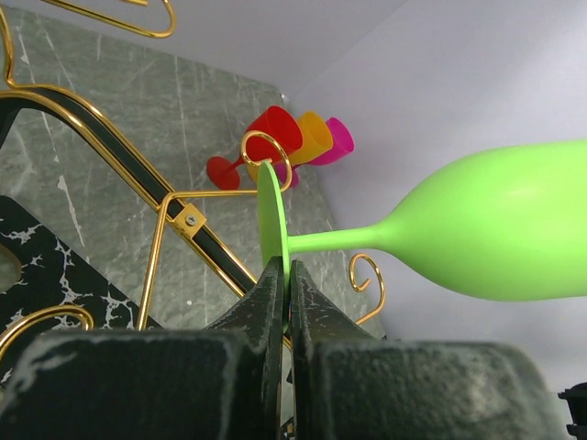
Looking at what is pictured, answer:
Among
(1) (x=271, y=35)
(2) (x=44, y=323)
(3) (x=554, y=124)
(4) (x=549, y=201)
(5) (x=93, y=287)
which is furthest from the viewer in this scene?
(1) (x=271, y=35)

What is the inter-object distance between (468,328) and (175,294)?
0.643 metres

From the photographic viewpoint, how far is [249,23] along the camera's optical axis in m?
0.710

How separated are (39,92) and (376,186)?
0.773 meters

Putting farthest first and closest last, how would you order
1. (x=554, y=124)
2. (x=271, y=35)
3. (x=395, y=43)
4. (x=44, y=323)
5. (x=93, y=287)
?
(x=395, y=43), (x=271, y=35), (x=554, y=124), (x=93, y=287), (x=44, y=323)

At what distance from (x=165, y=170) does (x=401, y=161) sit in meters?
0.532

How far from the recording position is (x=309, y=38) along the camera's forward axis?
81.3 centimetres

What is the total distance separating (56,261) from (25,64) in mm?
292

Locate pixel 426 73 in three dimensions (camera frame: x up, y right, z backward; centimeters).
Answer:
(32.8, 29.6, -78.6)

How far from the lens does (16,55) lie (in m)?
0.480

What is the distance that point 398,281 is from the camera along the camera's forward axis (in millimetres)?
886

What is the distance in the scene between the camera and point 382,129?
0.860m

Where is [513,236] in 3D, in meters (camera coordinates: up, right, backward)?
(-0.006, 0.094, -0.151)

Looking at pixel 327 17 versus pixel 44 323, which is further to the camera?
pixel 327 17

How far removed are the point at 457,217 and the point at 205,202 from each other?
0.515 m

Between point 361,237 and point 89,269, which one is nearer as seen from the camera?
point 361,237

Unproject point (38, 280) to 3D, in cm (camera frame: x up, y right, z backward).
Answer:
(-6.1, -26.9, -37.7)

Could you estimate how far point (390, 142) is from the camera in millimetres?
852

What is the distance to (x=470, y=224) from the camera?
0.505ft

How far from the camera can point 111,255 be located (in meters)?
0.463

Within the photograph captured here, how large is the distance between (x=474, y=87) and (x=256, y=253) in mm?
559

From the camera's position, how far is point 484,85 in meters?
0.720

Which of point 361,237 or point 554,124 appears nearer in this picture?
point 361,237
